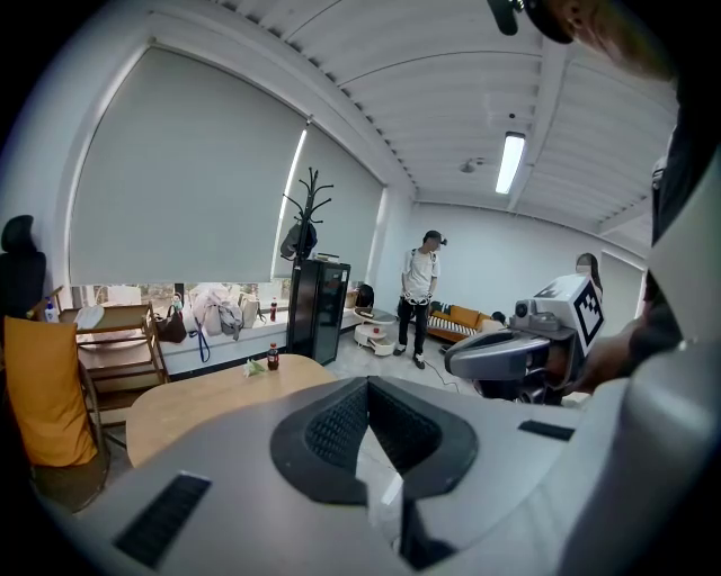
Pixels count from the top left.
### How much distance separates the camera from the bottle at (273,358), in m? Answer in JSON.
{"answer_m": 0.81}

### How much distance separates the camera from the point at (208,246), in m? Answer in JSON.
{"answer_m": 1.05}

### How much distance separates the camera from the person at (421,298), in m? Answer in JSON.
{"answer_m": 1.96}

### How much distance separates the camera from the point at (366,237), in m? Answer in JSON.
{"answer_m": 2.73}

### How much distance separates the camera from the point at (364,307), in m? Answer in JSON.
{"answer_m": 2.54}

### How much distance separates the camera from the point at (323,262), in m? Answer in JSON.
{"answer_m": 1.36}

### How far does the point at (247,160) lie from the point of view of this shot, in m? Answer in JSON.
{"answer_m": 1.07}

### depth from camera for the point at (283,381)
In m, please. Answer in JSON.
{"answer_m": 0.77}

